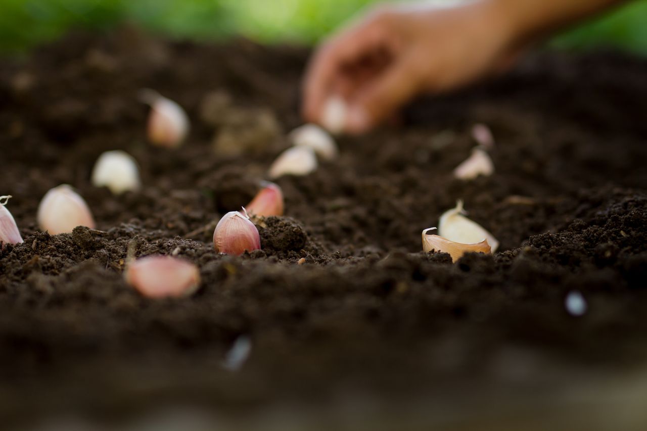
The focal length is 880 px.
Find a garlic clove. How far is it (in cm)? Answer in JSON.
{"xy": [163, 276], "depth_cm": 34.0}
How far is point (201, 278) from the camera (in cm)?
34.8
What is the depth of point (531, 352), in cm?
30.6
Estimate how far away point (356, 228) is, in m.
0.42
